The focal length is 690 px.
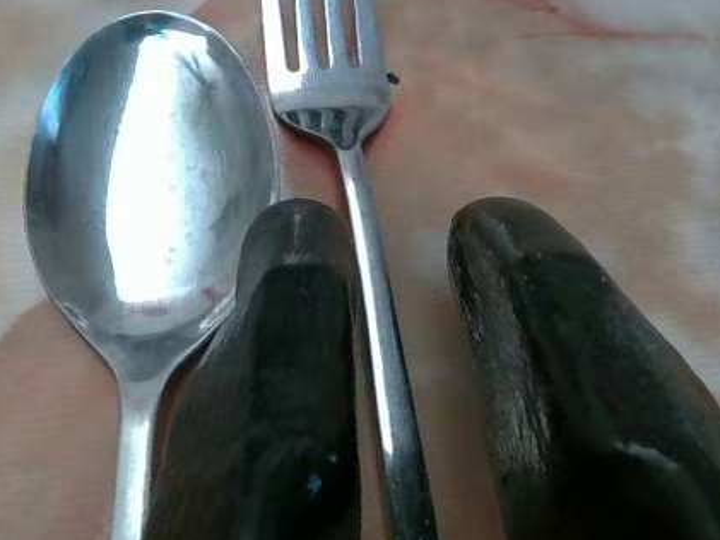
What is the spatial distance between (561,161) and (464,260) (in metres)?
0.041

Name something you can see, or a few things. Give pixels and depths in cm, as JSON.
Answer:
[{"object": "fork", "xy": [336, 130], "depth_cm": 12.5}, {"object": "spoon", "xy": [151, 173], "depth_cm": 12.4}]

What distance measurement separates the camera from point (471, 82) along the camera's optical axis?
0.456 feet

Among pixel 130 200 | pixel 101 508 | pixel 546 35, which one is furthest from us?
pixel 546 35

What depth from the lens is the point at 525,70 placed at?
0.143 metres

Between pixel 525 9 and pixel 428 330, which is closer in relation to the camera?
pixel 428 330

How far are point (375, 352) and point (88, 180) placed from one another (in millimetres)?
59

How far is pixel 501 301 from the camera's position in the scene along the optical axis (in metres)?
0.082

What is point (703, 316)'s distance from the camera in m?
0.121

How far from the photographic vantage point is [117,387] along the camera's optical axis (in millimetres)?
102

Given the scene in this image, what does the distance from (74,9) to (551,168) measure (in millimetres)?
102

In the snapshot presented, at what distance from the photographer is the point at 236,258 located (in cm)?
11.8

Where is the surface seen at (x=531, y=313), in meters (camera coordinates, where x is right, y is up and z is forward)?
(0.018, -0.004, 0.074)

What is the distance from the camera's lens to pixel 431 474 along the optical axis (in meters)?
0.098

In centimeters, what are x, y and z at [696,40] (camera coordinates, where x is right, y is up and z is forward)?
(7.3, 5.0, 15.3)

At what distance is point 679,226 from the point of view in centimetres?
12.9

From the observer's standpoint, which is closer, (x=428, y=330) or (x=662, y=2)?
(x=428, y=330)

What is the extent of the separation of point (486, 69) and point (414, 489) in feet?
0.280
